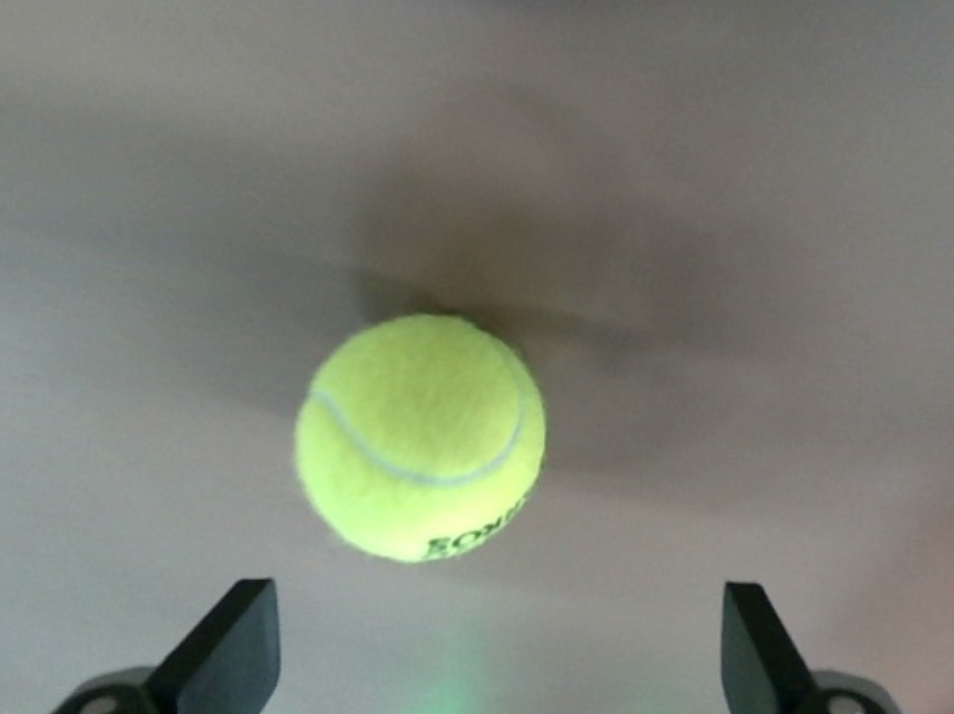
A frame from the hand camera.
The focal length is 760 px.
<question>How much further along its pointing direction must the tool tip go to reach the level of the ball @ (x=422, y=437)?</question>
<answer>Around 2.2 centimeters.</answer>
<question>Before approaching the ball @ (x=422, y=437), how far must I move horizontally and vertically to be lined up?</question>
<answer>Left 2.2 centimeters and up 3.0 centimeters.</answer>
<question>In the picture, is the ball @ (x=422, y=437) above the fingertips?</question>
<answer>Yes.</answer>
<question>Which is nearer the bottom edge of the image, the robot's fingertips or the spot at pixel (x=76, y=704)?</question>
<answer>The spot at pixel (x=76, y=704).</answer>
